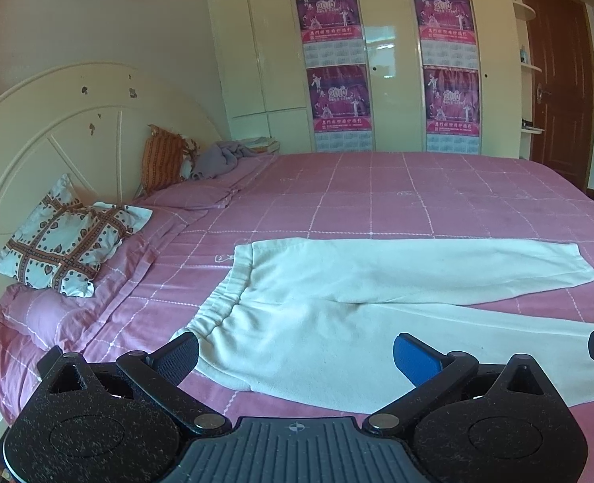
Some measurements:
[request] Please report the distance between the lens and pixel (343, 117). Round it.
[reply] 6 ft
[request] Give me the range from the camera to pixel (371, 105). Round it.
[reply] 6 ft
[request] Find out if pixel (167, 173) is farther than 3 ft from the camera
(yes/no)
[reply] Yes
